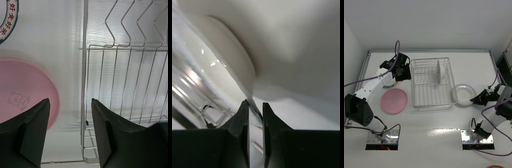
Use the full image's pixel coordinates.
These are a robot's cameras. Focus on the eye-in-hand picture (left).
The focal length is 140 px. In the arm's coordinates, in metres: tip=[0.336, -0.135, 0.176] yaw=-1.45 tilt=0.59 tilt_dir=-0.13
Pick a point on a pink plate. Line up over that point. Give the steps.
Pink plate: pixel (8, 94)
Where the gripper would land: (60, 70)
Error right in the picture: about -0.118 m
Error up in the picture: about -0.051 m
Picture right, in the arm's axes = (cos(yaw), sin(yaw)) = (cos(-1.45), sin(-1.45)) = (0.121, -0.993)
Picture up, in the arm's axes = (-sin(yaw), cos(yaw)) = (0.993, 0.121)
Move = error right * picture right + error up * picture up = -0.118 * (0.121, -0.993) + (-0.051) * (0.993, 0.121) = (-0.065, 0.111) m
Target = tip + move = (0.336, -0.135) + (-0.065, 0.111) = (0.271, -0.024) m
Length of the move = sqrt((-0.065)^2 + 0.111^2) = 0.129 m
Lined up before moving (within 0.02 m)? 0.129 >= 0.02, so no
